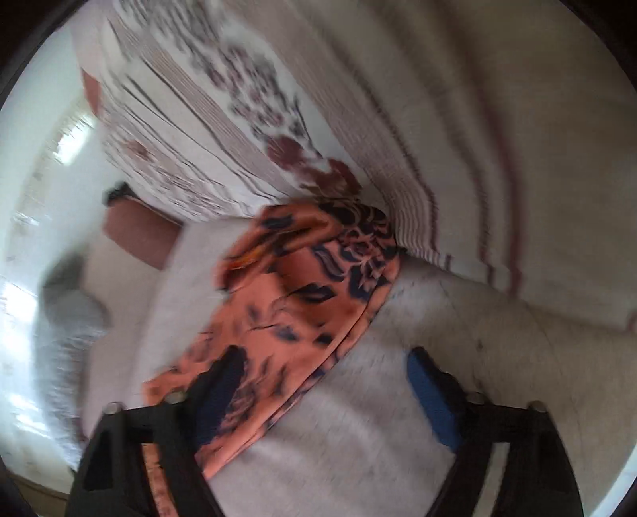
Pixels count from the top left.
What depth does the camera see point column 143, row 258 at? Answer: Looks like 17.9 in.
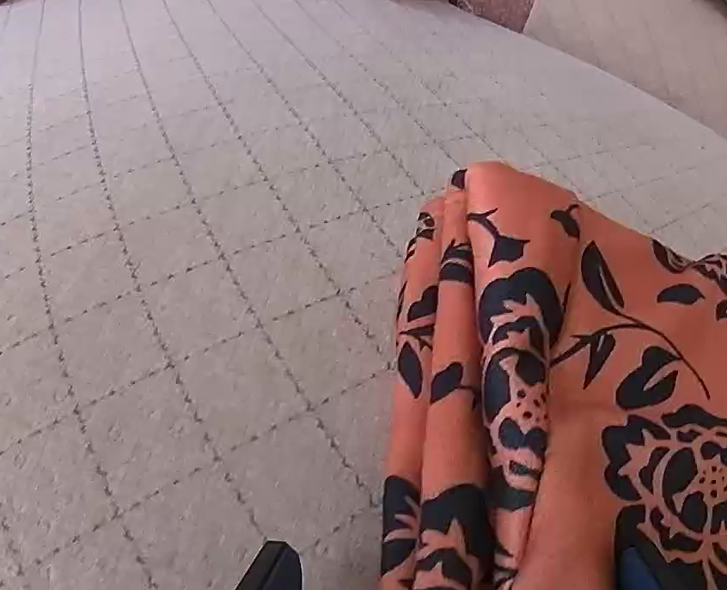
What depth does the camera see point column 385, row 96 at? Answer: Looks like 11.8 in.
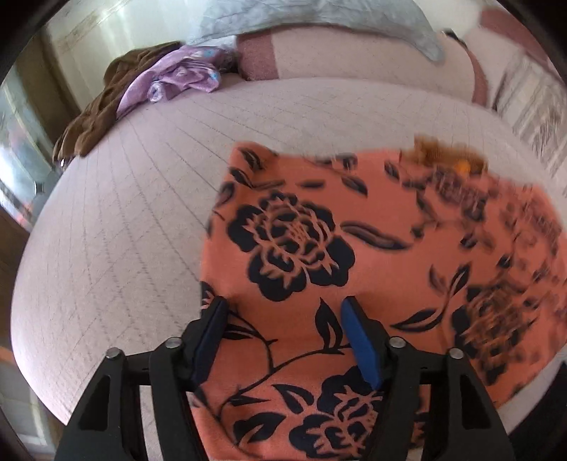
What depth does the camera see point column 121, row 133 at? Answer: Looks like 13.5 in.
